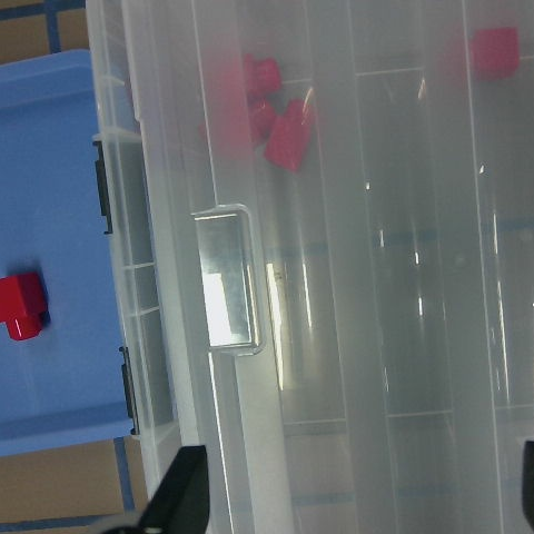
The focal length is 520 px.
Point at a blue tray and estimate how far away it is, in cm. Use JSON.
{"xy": [46, 392], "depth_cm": 48.1}
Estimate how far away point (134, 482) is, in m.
0.486
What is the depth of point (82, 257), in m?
0.467
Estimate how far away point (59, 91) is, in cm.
44.6
